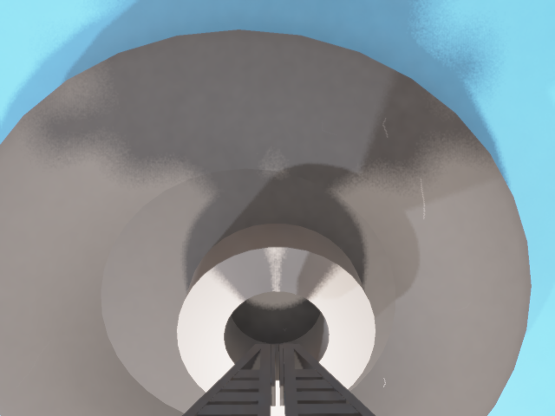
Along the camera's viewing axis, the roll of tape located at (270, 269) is twelve centimetres out.
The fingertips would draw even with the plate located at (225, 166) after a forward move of three centimetres.
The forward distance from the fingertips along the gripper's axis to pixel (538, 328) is four centimetres.
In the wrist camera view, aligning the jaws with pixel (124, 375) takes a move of six centimetres to the left and three centimetres down.
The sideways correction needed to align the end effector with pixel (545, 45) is eight centimetres to the right.
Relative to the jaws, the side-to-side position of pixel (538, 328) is ten centimetres to the right.
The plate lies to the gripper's left.
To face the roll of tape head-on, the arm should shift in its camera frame up.
